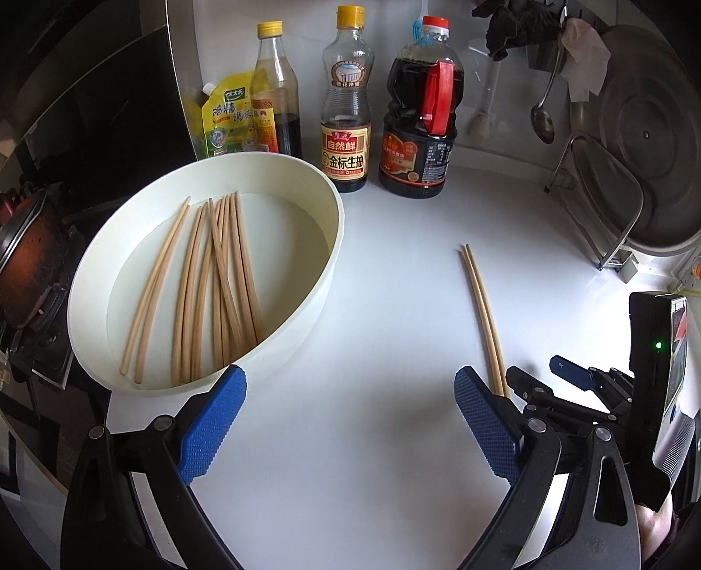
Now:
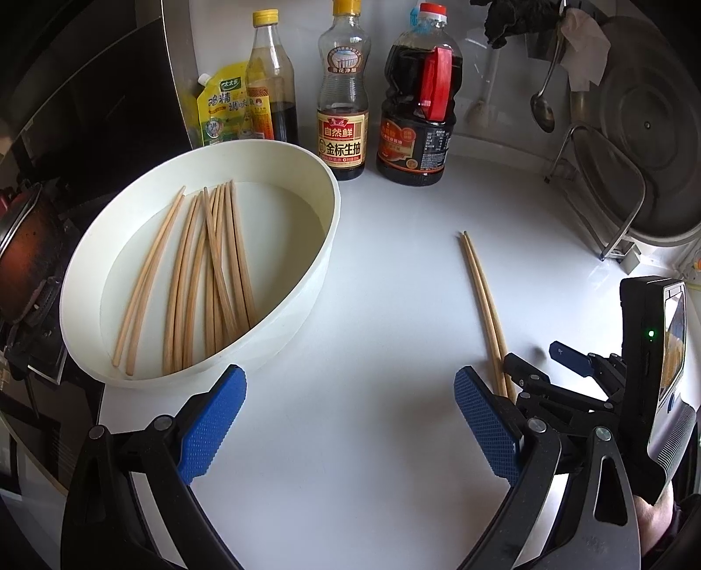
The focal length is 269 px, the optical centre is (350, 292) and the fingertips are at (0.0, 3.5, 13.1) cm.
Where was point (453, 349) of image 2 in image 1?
[453, 361]
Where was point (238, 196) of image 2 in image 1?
[243, 207]
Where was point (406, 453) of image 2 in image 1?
[405, 459]
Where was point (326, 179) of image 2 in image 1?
[329, 192]
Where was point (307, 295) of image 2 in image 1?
[313, 309]
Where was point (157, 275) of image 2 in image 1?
[164, 284]
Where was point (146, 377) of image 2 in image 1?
[155, 387]
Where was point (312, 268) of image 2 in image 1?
[318, 284]
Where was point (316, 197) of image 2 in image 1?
[320, 210]
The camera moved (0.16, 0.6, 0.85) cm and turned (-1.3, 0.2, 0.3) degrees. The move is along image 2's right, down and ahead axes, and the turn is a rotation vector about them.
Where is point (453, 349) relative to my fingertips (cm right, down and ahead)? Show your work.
Match in image 1: (453, 361)
Lens distortion: small
Without the rotation = (453, 361) rotated by (1.3, -0.2, -0.3) degrees = (452, 354)
Shift in y = 354 - 349 = 5 px, too small to triangulate
Estimated depth: about 21.5 cm
Right of the camera: about 8.8 cm
Down from the camera: about 4.9 cm
From the fingertips = (right, down, depth) - fingertips = (8.8, 4.9, 21.5) - (0.0, 3.5, 13.1) = (8.8, 1.4, 8.4) cm
Between the fingers? no
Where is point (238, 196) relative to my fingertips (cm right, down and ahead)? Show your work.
Match in image 1: (243, 207)
Lens distortion: too large to triangulate
Estimated depth: about 28.7 cm
Right of the camera: about -13.4 cm
Down from the camera: about -11.6 cm
From the fingertips = (right, down, depth) - fingertips = (-13.4, -11.6, 28.7) - (0.0, 3.5, 13.1) = (-13.4, -15.1, 15.6) cm
Between the fingers? no
